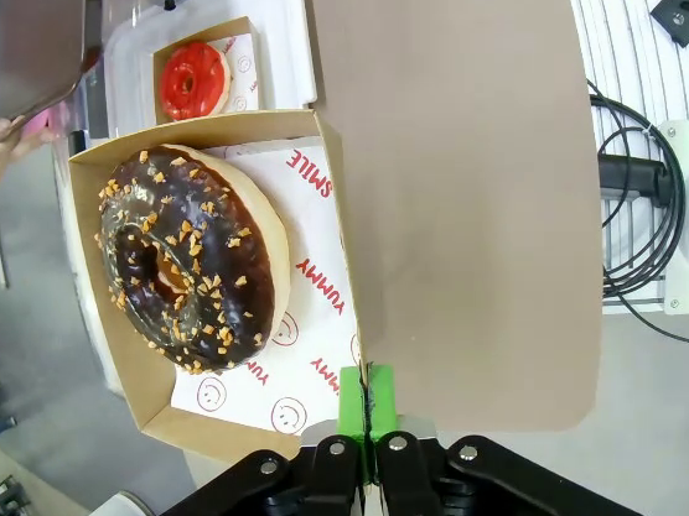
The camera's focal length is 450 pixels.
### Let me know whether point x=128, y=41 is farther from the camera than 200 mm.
yes

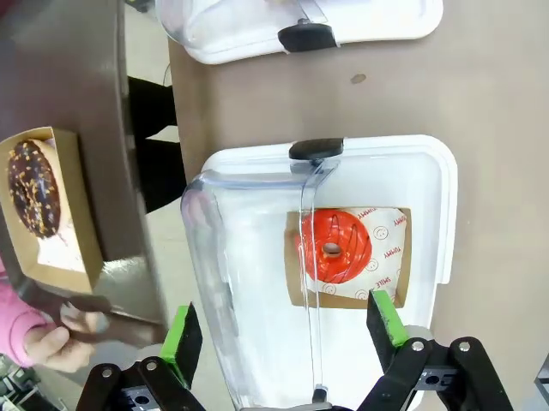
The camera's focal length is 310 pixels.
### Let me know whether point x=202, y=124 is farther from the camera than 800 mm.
no

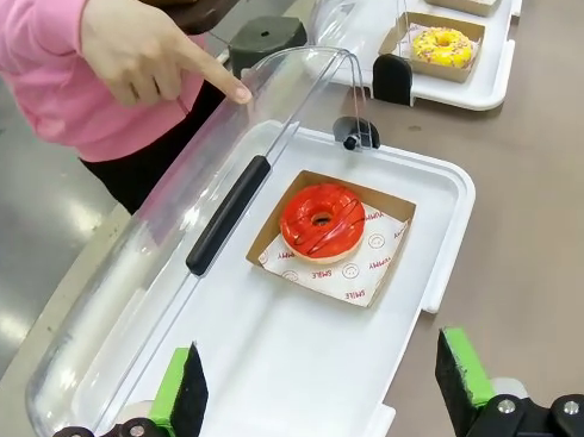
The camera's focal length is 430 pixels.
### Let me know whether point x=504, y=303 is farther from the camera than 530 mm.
no

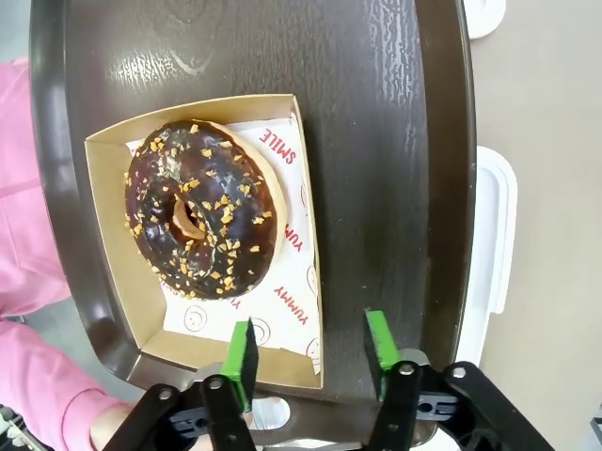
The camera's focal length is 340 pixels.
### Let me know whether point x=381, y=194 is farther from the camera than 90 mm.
yes

